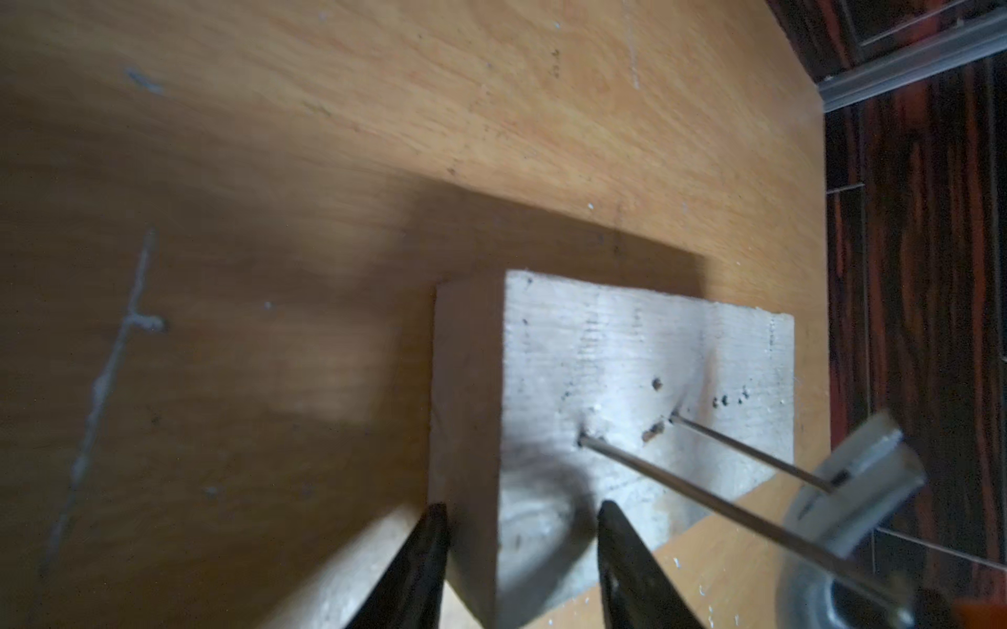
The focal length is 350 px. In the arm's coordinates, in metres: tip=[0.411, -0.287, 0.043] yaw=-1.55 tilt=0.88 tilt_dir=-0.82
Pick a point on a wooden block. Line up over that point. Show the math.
Wooden block: at (557, 355)
Spot straight below the gripper: (514, 516)
Offset right in the picture ≈ 0.002 m
Offset up in the picture ≈ 0.041 m
Picture right, in the arm's axes = (cos(yaw), sin(yaw)) = (cos(-1.55), sin(-1.55)) = (0.021, -1.000)
Picture up, in the arm's axes = (-sin(yaw), cos(yaw)) = (1.000, 0.021)
Move = offset right × picture right + offset up × picture up = 0.002 × (0.021, -1.000) + 0.041 × (1.000, 0.021) = (0.041, -0.001) m
Target = tip + move = (0.411, -0.287) + (0.041, -0.001) = (0.452, -0.288) m
Length of the move = √(0.041² + (-0.001)²) = 0.041 m
Lined up already (within 0.02 m)? 0.041 ≥ 0.02, so no
